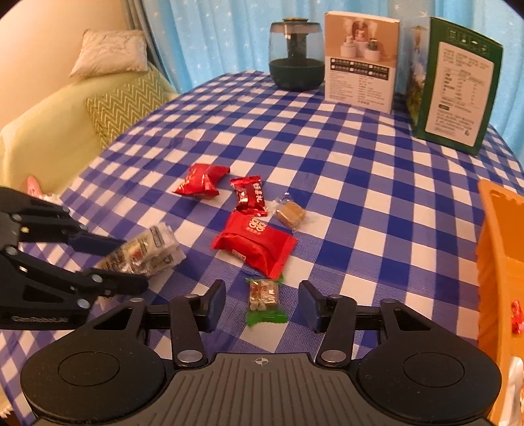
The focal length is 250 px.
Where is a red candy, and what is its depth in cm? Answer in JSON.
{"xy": [264, 247], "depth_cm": 19.4}
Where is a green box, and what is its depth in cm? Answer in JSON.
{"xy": [444, 104], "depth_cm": 24.7}
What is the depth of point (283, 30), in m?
0.381
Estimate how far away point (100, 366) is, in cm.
4.3
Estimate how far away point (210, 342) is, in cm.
16.3
